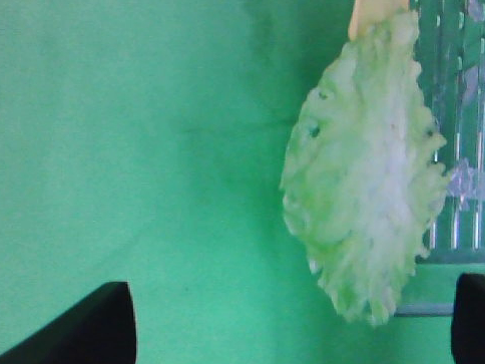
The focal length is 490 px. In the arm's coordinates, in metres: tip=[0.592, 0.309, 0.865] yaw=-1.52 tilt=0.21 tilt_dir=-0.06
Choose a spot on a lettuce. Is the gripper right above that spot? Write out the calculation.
Lettuce: at (369, 178)
Where the gripper would land: (280, 204)
Offset right in the image ≈ 0.032 m
Offset up in the image ≈ 0.022 m
Image right, in the arm's axes = (cos(yaw), sin(yaw)) = (cos(-1.52), sin(-1.52)) = (0.051, -0.999)
Image up, in the arm's axes = (-sin(yaw), cos(yaw)) = (0.999, 0.051)
Move = offset right · image right + offset up · image up = 0.032 · (0.051, -0.999) + 0.022 · (0.999, 0.051) = (0.024, -0.031) m
New position = tip + move = (0.592, 0.309) + (0.024, -0.031) = (0.616, 0.278) m
Length of the move = √(0.024² + (-0.031)²) = 0.039 m
Lined up (within 0.02 m)? 0.039 ≥ 0.02, so no
